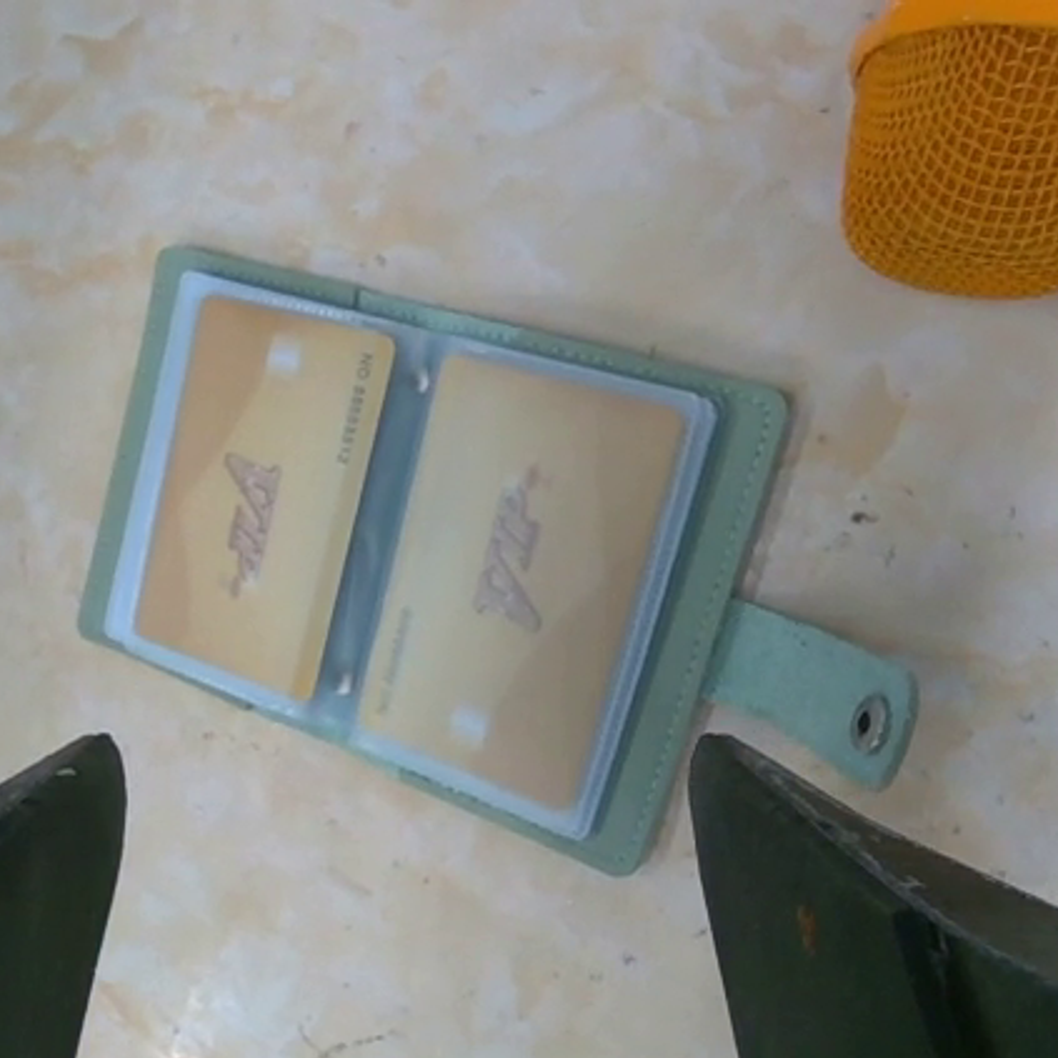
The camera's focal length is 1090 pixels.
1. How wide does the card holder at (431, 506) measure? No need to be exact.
10 cm
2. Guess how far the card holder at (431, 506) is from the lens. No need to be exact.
24 cm
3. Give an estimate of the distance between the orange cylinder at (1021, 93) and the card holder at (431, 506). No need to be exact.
13 cm
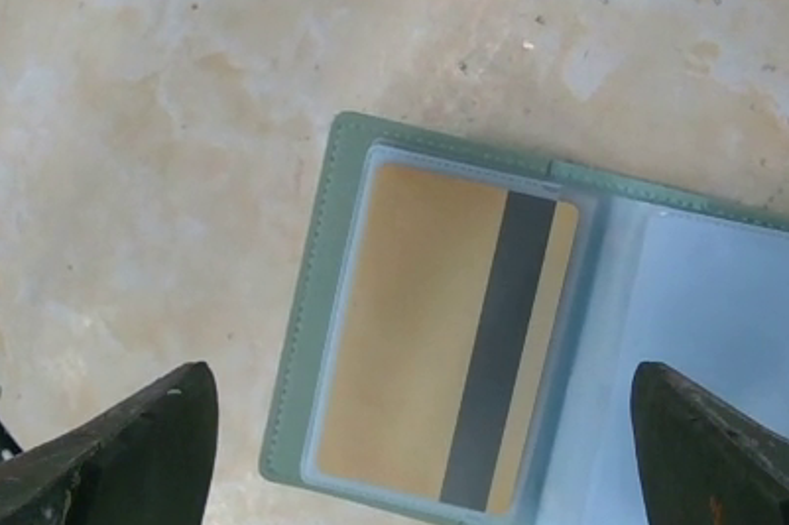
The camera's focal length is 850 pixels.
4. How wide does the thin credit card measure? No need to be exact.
5 cm
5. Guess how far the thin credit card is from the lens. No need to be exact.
22 cm
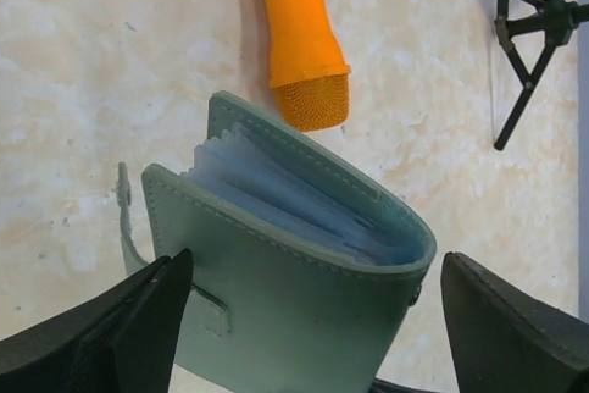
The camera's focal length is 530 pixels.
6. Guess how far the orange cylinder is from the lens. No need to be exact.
30 cm
